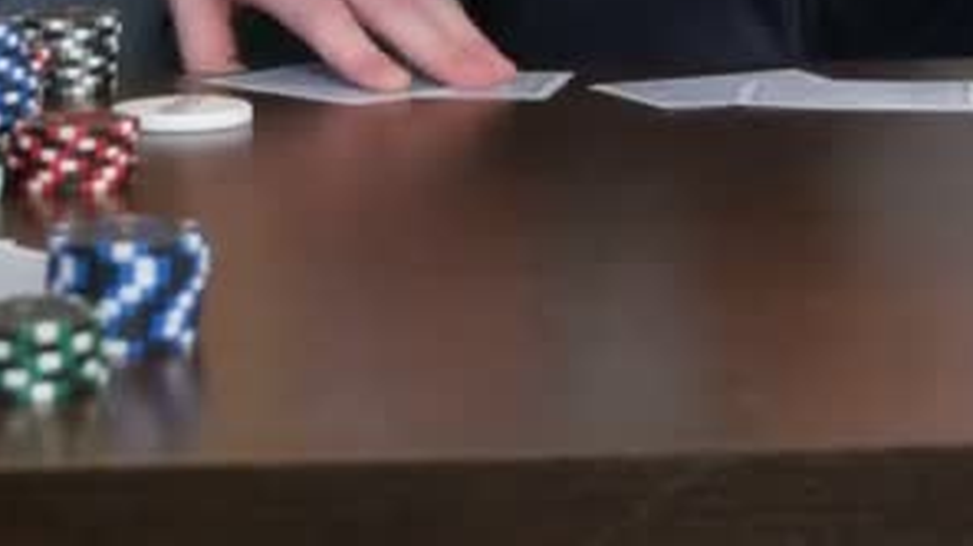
Pick the farther one: the white poker chip near (x=189, y=113) or the spot at pixel (x=73, y=327).
Answer:
The farther one is the white poker chip near (x=189, y=113).
Work out how far the spot at pixel (x=603, y=14) is from the camera's viewpoint. Answer in centimeters.
Answer:
Depth: 176 centimeters.
For this photo, is the spot at pixel (x=714, y=11) or the spot at pixel (x=879, y=386) closer to the camera?
Answer:
That would be the spot at pixel (x=879, y=386).
Straight-line distance, the spot at pixel (x=603, y=14) to the white poker chip near (x=189, y=113)? Answer in centimeters.
Answer:
About 25 centimeters apart.
Measure the straight-line distance from the spot at pixel (x=714, y=11) to the spot at pixel (x=879, y=386). Answer in centimeters.
Answer:
I get 56 centimeters.
